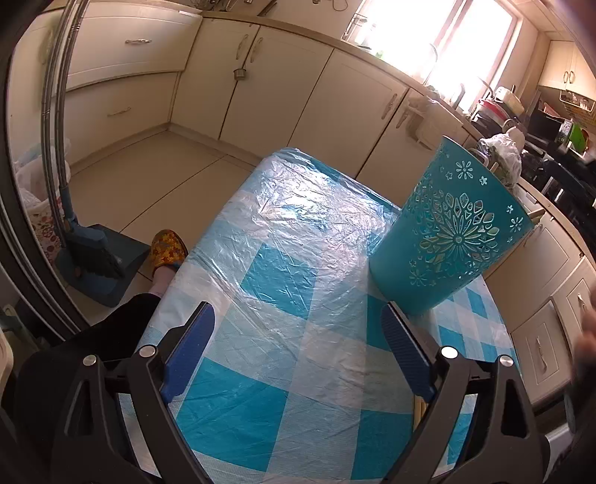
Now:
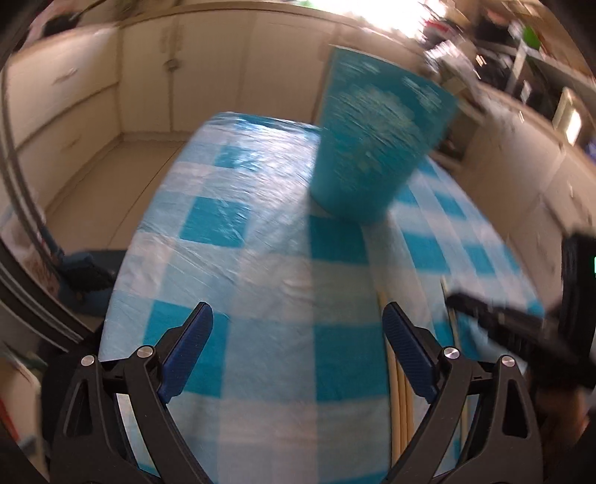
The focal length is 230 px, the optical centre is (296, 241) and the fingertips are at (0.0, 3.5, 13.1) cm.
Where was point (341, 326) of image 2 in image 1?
[384, 413]
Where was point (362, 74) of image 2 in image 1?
[469, 179]
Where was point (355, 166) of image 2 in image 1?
[429, 262]
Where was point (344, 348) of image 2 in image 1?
[380, 433]
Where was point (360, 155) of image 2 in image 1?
[438, 253]
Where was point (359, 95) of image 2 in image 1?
[460, 199]
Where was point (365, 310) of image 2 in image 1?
[404, 401]
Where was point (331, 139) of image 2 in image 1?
[415, 227]
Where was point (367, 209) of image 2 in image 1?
[420, 302]
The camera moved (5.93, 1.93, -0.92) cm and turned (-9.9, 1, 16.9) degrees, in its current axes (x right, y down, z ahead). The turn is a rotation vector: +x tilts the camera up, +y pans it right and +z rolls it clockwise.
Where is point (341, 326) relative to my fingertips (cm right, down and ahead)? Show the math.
In image 1: (384, 413)
Lens distortion: too large to triangulate
Depth ≈ 15.2 cm
Right of the camera ≈ 3.2 cm
Down from the camera ≈ 6.0 cm
Offset = (right, down, depth) - fingertips = (3.2, 6.0, 15.2) - (0.0, 3.5, 13.1) = (3.2, 2.5, 2.1) cm
If I closed now, would that point be between the fingertips? no
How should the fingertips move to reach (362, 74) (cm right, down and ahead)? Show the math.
In image 1: (469, 179)
Lens distortion: too large to triangulate
Depth ≈ 12.9 cm
Right of the camera ≈ 4.8 cm
Down from the camera ≈ -12.2 cm
Offset = (right, down, depth) - fingertips = (4.8, -12.2, 12.9) - (0.0, 3.5, 13.1) = (4.8, -15.7, -0.2) cm
If I closed now, would that point be between the fingertips? no
